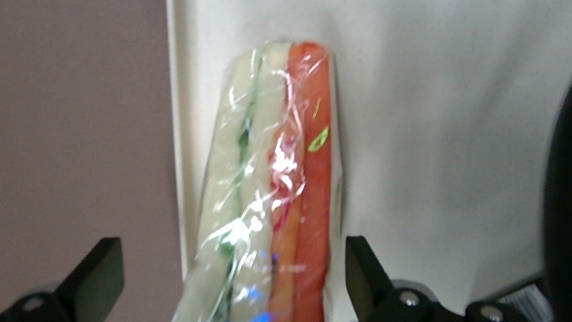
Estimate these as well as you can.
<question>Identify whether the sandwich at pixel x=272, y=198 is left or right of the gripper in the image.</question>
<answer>Right, as far as I can tell.</answer>
